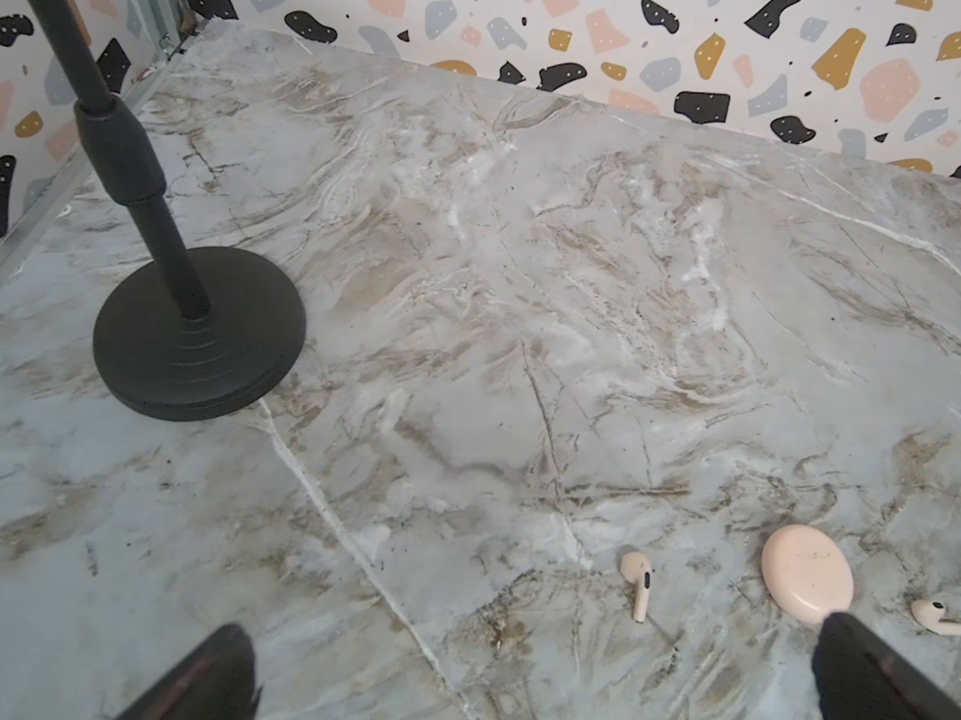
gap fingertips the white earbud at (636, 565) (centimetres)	23
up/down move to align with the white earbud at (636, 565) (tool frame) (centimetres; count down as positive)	16
